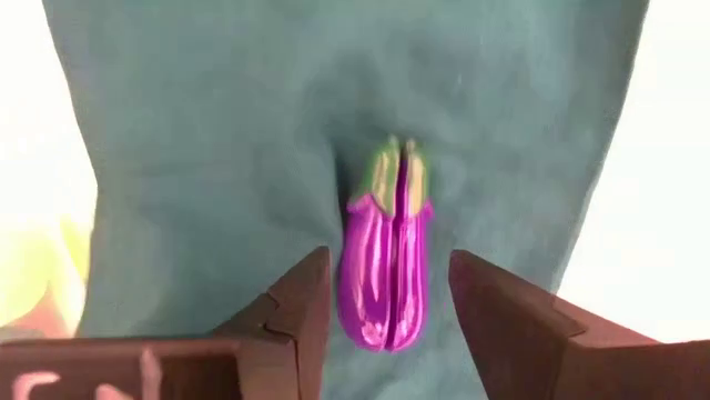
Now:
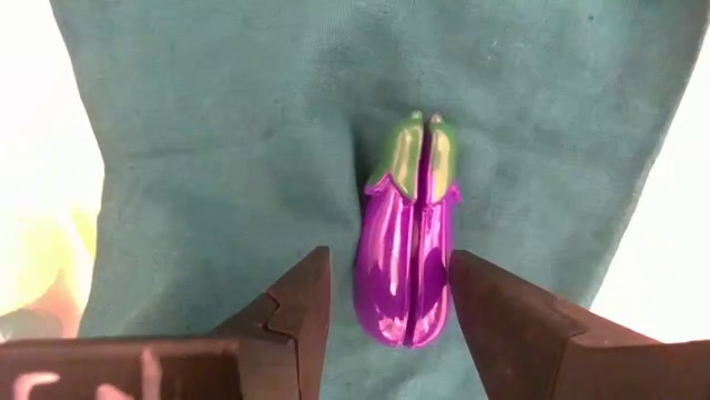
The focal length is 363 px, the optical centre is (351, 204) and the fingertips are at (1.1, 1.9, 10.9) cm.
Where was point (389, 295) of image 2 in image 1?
[372, 301]
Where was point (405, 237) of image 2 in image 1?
[385, 249]
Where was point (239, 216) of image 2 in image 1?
[228, 230]
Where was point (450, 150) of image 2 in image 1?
[424, 172]
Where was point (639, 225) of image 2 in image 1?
[587, 234]
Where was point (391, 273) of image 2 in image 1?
[372, 282]
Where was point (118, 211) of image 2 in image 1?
[111, 227]
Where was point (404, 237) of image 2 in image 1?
[384, 249]
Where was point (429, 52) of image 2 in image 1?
[404, 86]
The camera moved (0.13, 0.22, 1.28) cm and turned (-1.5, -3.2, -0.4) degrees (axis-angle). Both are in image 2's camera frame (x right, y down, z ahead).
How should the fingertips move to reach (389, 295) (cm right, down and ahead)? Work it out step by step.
Same point in image 1: (372, 301)
Lens distortion: small
Corrected for the turn = (372, 301) rotated by (1.5, 3.2, 0.4) degrees = (392, 292)
Parallax in x = 392 - 389 = 3 px, too small to triangulate
Depth by eye ≈ 11.4 cm
Right of the camera = (x - centre x) * depth / focal length = (389 - 351) * 11.4 / 363 = 1.2 cm
Down from the camera = (y - centre y) * depth / focal length = (295 - 204) * 11.4 / 363 = 2.9 cm
Offset = (right, down, depth) - fingertips = (1.2, 2.9, 11.4) - (1.1, 1.9, 10.9) = (0.1, 1.0, 0.5) cm
Between the fingers? maybe
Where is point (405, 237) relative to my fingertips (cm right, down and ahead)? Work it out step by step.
Same point in image 1: (385, 249)
Lens distortion: small
Corrected for the turn = (385, 249) rotated by (1.5, 3.2, 0.4) degrees = (405, 240)
Parallax in y = 240 - 237 = 3 px, too small to triangulate
Depth by eye ≈ 11.2 cm
Right of the camera = (x - centre x) * depth / focal length = (405 - 351) * 11.2 / 363 = 1.7 cm
Down from the camera = (y - centre y) * depth / focal length = (237 - 204) * 11.2 / 363 = 1.0 cm
Offset = (right, down, depth) - fingertips = (1.7, 1.0, 11.2) - (1.1, 1.9, 10.9) = (0.6, -0.9, 0.3) cm
Between the fingers? maybe
